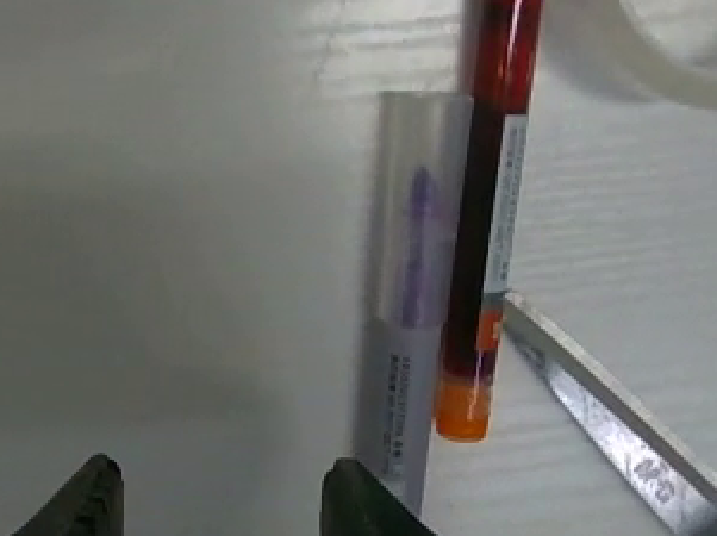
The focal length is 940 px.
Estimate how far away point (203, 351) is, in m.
0.170
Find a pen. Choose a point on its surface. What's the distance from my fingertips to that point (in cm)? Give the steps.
Where the fingertips would meet: at (220, 482), depth ~ 14.9 cm
Pen: at (425, 127), depth ~ 15.7 cm
Forward = object depth - fingertip depth = 15.7 - 14.9 = 0.8 cm
Right of the fingertips ~ 3.4 cm
Down from the fingertips ~ -5.8 cm
Straight-line distance = sqrt(forward**2 + right**2 + down**2) = sqrt(0.8**2 + 3.4**2 + (-5.8)**2) = 6.8 cm
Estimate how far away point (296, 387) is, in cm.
17.2
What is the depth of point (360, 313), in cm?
16.8
